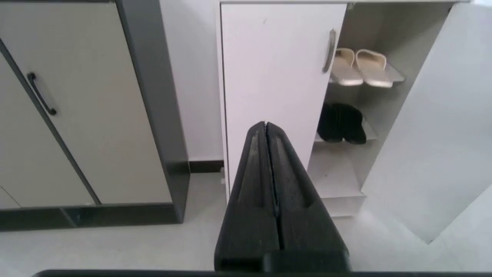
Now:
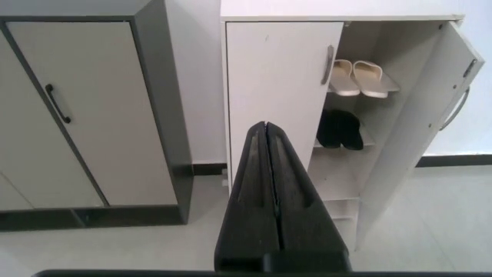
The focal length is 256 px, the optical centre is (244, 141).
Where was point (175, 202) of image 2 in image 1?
[170, 201]
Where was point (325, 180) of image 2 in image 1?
[326, 177]
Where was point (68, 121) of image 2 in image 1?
[54, 113]
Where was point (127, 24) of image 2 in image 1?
[114, 5]
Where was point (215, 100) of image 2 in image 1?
[211, 94]
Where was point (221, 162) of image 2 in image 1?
[218, 159]
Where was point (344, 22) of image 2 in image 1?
[347, 4]
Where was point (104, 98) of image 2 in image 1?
[91, 88]
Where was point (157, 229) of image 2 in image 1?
[152, 229]
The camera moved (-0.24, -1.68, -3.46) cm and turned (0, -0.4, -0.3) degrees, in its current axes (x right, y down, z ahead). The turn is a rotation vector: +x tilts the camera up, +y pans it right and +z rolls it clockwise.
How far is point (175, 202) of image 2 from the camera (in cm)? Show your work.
Match in image 1: (170, 201)
Lens distortion: small
With the camera's turn undone = (170, 201) rotated by (0, 0.4, 0.3) degrees = (172, 200)
Shift in x = 172 − 175 = -3 px, too small to triangulate
Depth ≈ 85.3 cm
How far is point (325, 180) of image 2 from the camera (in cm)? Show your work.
Match in image 1: (326, 177)
Lens distortion: small
With the camera's turn undone = (326, 177) rotated by (0, 0.4, 0.3) degrees = (328, 178)
Shift in x = 328 − 325 = 3 px, too small to triangulate
Depth ≈ 95.3 cm
